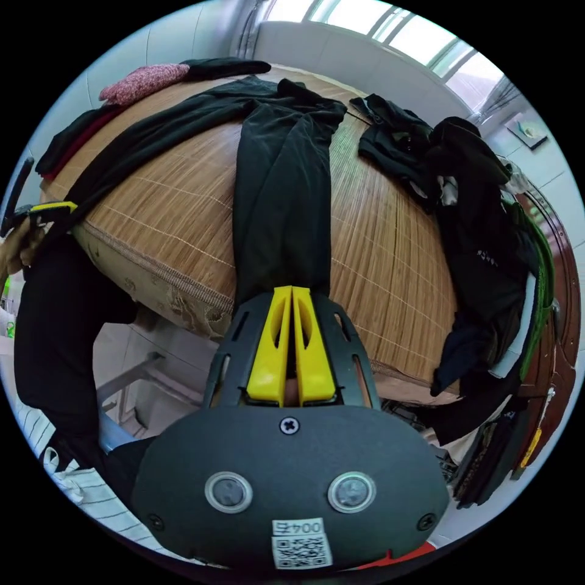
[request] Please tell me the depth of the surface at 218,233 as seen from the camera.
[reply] From where the picture was taken, the surface at 218,233 is about 18.0 cm away.
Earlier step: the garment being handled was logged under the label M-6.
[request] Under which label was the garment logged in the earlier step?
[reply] The garment was logged under the label M-6.
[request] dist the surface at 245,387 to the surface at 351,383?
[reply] Taking depth into account, the surface at 245,387 and the surface at 351,383 are 4.3 cm apart.
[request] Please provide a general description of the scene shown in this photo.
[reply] The photo shows an indoor room through a fisheye lens, with a gripper in the foreground holding a dark garment. The garment is spread over a broad, flat surface, and further clothing lies in piles to either side. Bright windows can be seen in the background.
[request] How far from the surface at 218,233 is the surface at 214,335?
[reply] The surface at 214,335 and the surface at 218,233 are 13.2 cm apart.
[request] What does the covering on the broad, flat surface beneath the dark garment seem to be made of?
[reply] Bamboo or similar wooden slats.
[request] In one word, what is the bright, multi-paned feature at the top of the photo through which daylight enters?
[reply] Window.
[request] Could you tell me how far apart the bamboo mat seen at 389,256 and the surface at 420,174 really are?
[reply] As the crow flies, the bamboo mat seen at 389,256 to the surface at 420,174 is 29.5 cm.
